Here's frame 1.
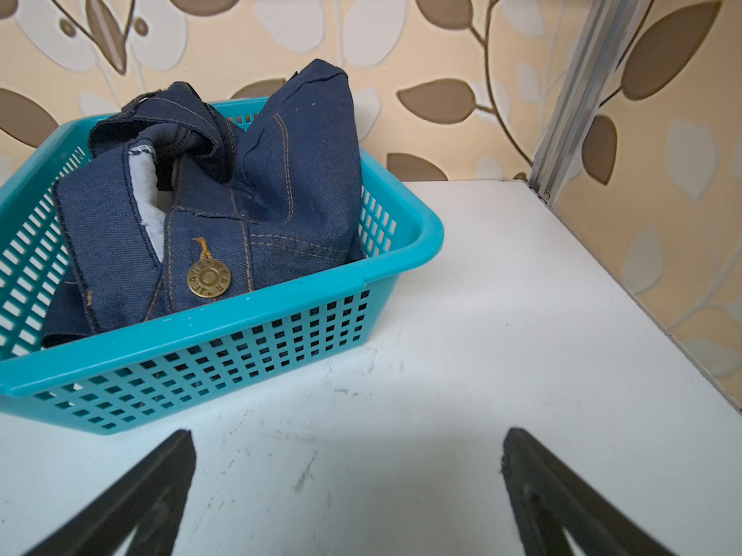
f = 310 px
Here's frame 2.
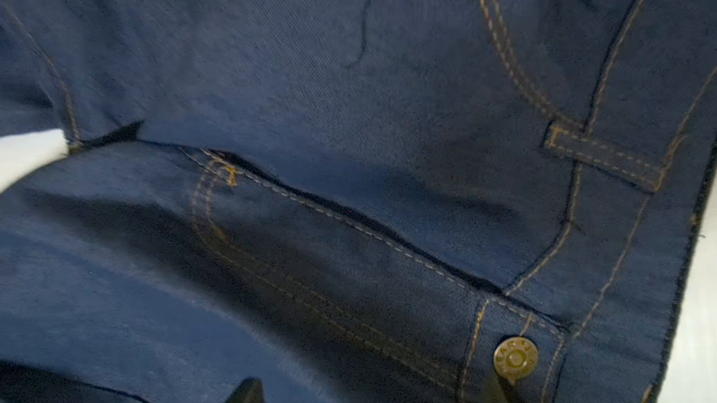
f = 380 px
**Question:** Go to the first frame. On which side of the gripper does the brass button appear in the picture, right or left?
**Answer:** left

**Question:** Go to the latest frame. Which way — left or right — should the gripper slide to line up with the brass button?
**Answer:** right

